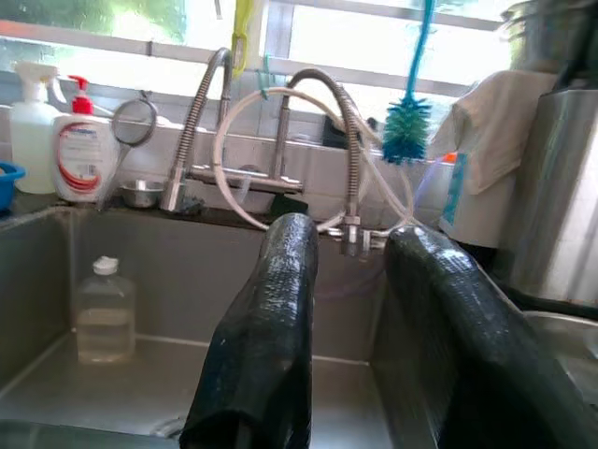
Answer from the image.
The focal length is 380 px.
measured depth of the spot at column 208, row 178	57.8 cm.
the spot at column 363, row 69 depth from viewpoint	61.0 cm.
more distant: the spot at column 140, row 119 or the spot at column 5, row 290	The spot at column 140, row 119.
distance from camera to the spot at column 493, row 256	49.2 cm.
depth of the spot at column 548, row 132	40.9 cm.
line length the spot at column 493, row 256 to the spot at column 363, row 69	34.7 cm.
